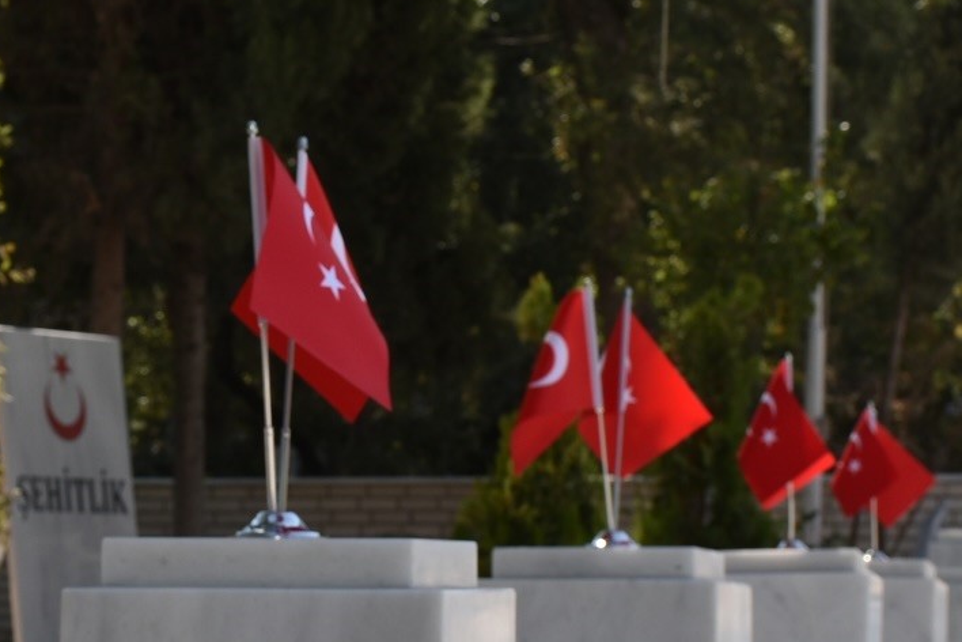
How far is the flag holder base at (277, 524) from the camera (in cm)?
398.0
